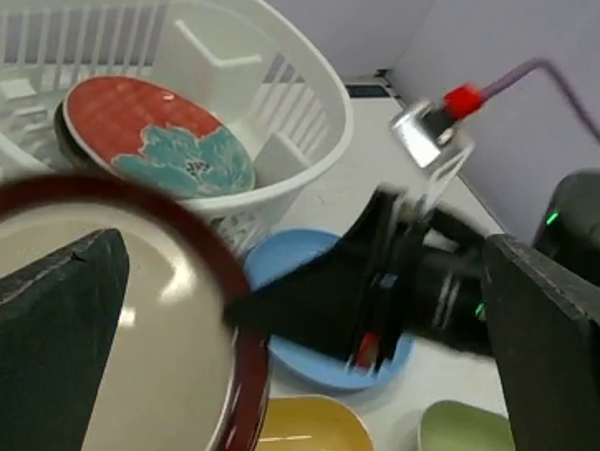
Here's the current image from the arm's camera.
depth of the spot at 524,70 93.5 cm.
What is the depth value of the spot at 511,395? 12.6 cm.
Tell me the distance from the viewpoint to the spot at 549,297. 10.3 cm.
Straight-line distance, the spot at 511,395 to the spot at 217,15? 74.4 cm.
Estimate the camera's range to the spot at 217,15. 79.5 cm.
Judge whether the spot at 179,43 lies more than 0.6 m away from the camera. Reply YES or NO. YES.
